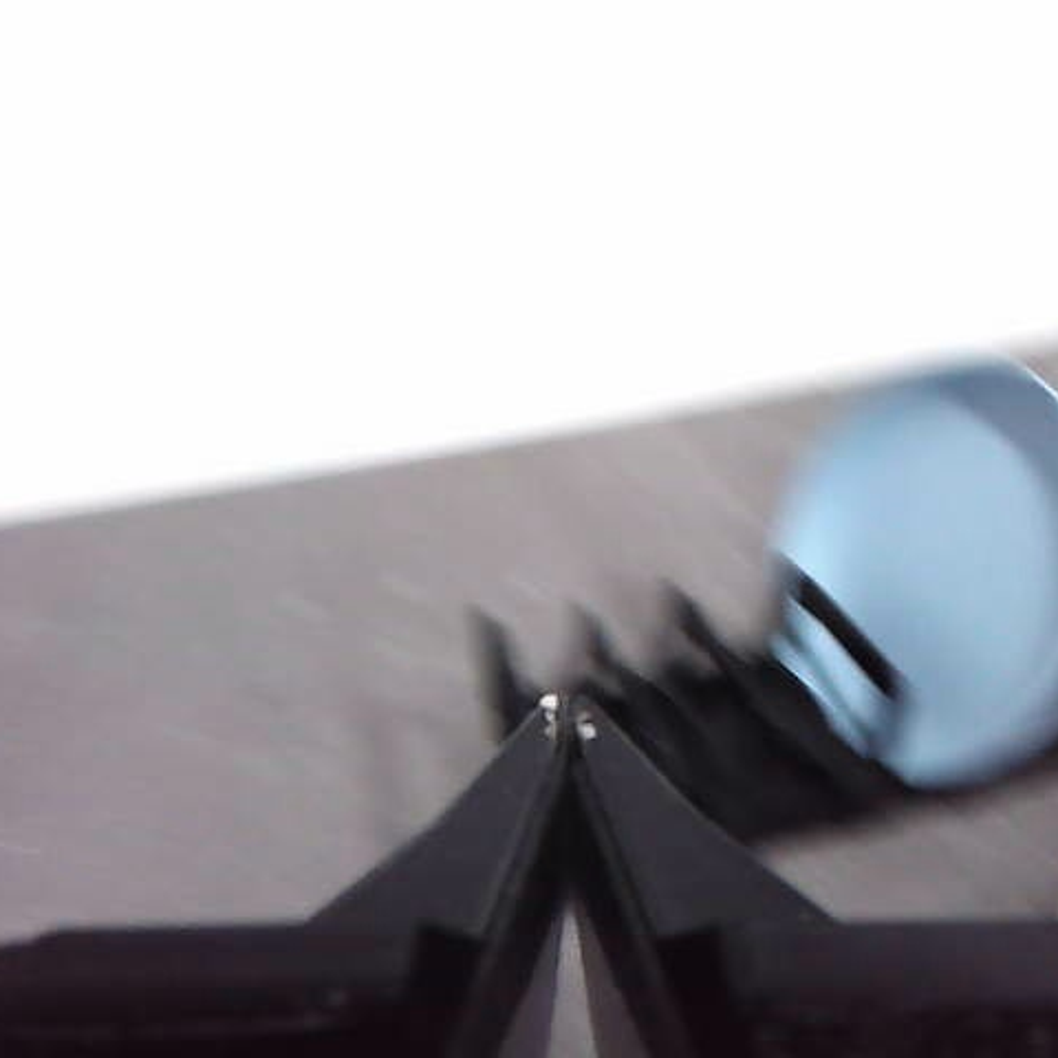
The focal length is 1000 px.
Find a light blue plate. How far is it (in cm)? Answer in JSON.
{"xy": [955, 512], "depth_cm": 49.2}
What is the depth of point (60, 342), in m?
0.72
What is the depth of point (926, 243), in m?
0.90
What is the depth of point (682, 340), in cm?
87.7
